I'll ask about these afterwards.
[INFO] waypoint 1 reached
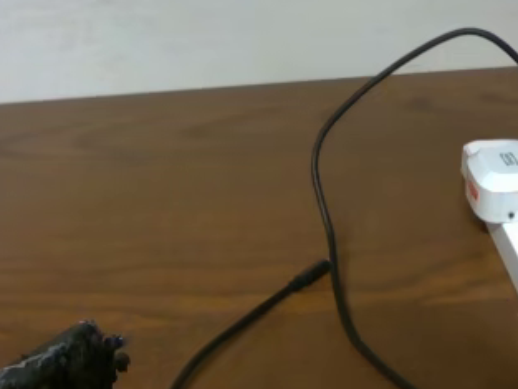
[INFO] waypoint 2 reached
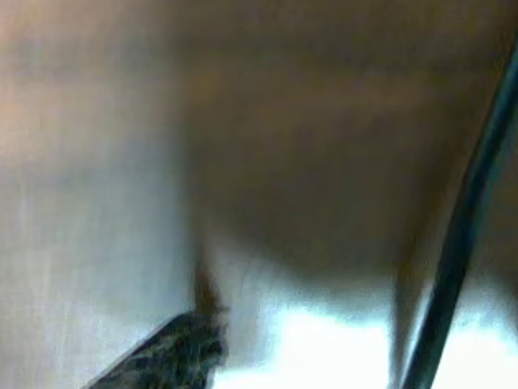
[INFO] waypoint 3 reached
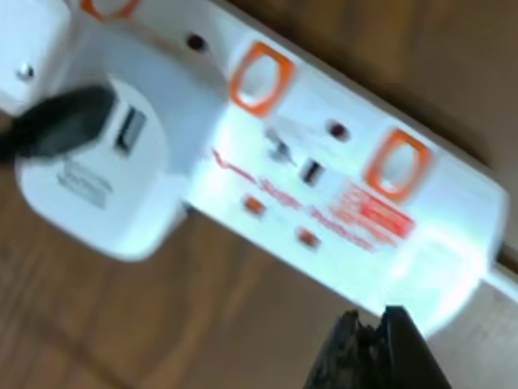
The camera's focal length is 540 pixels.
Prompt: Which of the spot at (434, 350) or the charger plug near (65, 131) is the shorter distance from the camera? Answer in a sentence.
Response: Of the spot at (434, 350) and the charger plug near (65, 131), the camera is closer to the charger plug near (65, 131).

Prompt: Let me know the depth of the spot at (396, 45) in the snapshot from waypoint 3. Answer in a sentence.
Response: The range from the camera to the spot at (396, 45) in the snapshot from waypoint 3 is 0.182m.

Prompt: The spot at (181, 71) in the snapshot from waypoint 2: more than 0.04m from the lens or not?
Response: yes

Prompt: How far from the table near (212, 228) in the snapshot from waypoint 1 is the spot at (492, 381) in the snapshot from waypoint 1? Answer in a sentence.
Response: The direct distance between the spot at (492, 381) in the snapshot from waypoint 1 and the table near (212, 228) in the snapshot from waypoint 1 works out to 0.217m.

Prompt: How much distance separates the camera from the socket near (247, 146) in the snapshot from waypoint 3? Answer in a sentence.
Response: The camera sees the socket near (247, 146) in the snapshot from waypoint 3 at a depth of 0.186m.

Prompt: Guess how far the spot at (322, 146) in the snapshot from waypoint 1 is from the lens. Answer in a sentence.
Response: The camera is separated from the spot at (322, 146) in the snapshot from waypoint 1 by 0.476m.

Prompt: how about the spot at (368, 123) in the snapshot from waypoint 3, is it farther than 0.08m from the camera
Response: yes

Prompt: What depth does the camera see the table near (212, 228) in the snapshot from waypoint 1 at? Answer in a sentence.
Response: The z-distance from the camera to the table near (212, 228) in the snapshot from waypoint 1 is 0.401m.

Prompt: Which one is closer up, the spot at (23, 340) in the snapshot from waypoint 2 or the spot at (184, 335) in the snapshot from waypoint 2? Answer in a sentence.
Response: Comparing the spot at (23, 340) in the snapshot from waypoint 2 and the spot at (184, 335) in the snapshot from waypoint 2, the smaller distance from the camera belongs to the spot at (184, 335) in the snapshot from waypoint 2.

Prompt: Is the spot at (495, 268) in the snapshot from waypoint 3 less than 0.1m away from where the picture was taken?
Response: no

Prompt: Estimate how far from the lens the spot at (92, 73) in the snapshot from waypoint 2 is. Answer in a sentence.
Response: The spot at (92, 73) in the snapshot from waypoint 2 lies at roughly 0.095m from the camera.

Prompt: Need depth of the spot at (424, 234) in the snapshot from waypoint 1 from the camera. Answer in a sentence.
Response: The z-distance from the camera to the spot at (424, 234) in the snapshot from waypoint 1 is 0.358m.

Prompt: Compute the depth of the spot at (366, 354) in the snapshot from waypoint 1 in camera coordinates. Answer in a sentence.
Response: The depth of the spot at (366, 354) in the snapshot from waypoint 1 is 0.285m.

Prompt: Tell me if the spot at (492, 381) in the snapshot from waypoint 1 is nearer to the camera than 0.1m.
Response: no

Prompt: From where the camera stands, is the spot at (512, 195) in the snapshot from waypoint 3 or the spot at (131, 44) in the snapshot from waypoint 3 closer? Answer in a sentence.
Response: Between the spot at (512, 195) in the snapshot from waypoint 3 and the spot at (131, 44) in the snapshot from waypoint 3, the lens is nearest to the spot at (131, 44) in the snapshot from waypoint 3.

